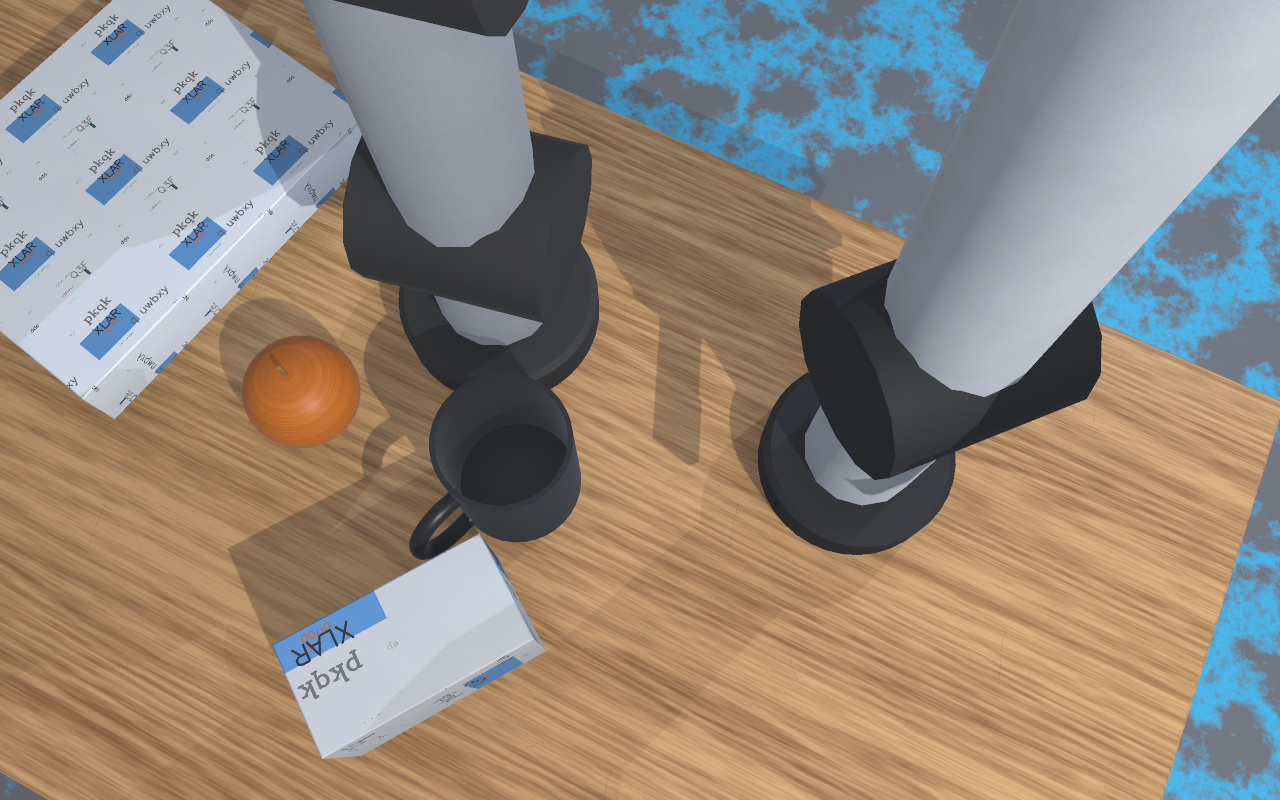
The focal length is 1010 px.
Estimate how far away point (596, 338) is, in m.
0.650
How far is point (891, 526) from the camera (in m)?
0.577
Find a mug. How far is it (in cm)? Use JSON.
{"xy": [500, 463], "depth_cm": 61.9}
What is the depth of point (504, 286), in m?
0.495
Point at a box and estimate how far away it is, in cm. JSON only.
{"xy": [407, 650], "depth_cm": 51.1}
